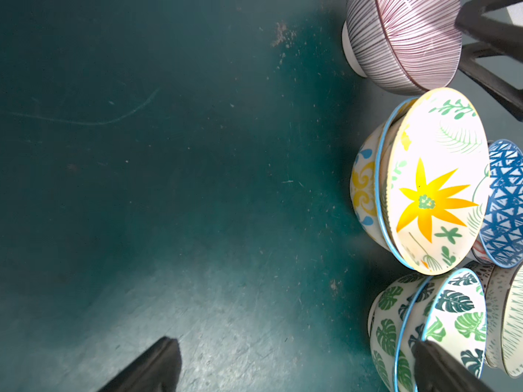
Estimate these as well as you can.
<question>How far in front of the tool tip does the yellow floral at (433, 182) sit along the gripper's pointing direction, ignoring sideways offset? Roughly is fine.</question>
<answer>About 6 inches.</answer>
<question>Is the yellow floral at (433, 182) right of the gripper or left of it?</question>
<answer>Confirmed: right.</answer>
